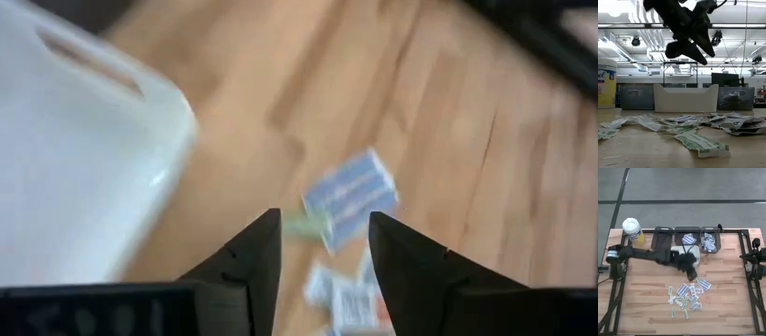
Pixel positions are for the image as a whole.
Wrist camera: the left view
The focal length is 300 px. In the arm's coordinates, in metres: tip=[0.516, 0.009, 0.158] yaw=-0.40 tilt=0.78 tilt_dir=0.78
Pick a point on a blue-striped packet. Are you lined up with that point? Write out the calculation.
Blue-striped packet: pixel (352, 194)
Where the gripper would land if lowered straight down: (254, 254)
Error right in the picture ≈ 0.082 m
Error up in the picture ≈ 0.052 m
Picture right, in the arm's axes = (cos(yaw), sin(yaw)) = (cos(-0.40), sin(-0.40)) = (0.921, -0.389)
Picture up, in the arm's axes = (-sin(yaw), cos(yaw)) = (0.389, 0.921)
Move = error right · picture right + error up · picture up = 0.082 · (0.921, -0.389) + 0.052 · (0.389, 0.921) = (0.096, 0.016) m
Target = tip + move = (0.516, 0.009) + (0.096, 0.016) = (0.612, 0.025) m
Distance to move = √(0.096² + 0.016²) = 0.097 m
Lined up (within 0.02 m)? 0.097 ≥ 0.02, so no
